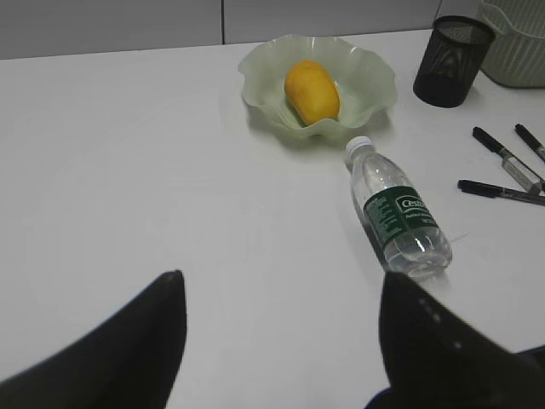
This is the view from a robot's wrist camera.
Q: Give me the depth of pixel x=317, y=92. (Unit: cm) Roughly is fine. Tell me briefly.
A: Pixel x=317, y=92 has a depth from the camera of 54 cm.
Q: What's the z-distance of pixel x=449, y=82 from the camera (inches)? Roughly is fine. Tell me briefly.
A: The depth of pixel x=449, y=82 is 23 in.
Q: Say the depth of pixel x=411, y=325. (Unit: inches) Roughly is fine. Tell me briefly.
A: Pixel x=411, y=325 has a depth from the camera of 4 in.
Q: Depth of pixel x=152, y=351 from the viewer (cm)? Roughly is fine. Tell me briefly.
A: In this image, the depth of pixel x=152, y=351 is roughly 9 cm.
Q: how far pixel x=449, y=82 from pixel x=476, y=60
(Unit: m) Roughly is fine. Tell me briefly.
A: The vector from pixel x=449, y=82 to pixel x=476, y=60 has a length of 0.04 m.
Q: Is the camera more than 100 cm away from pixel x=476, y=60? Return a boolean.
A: False
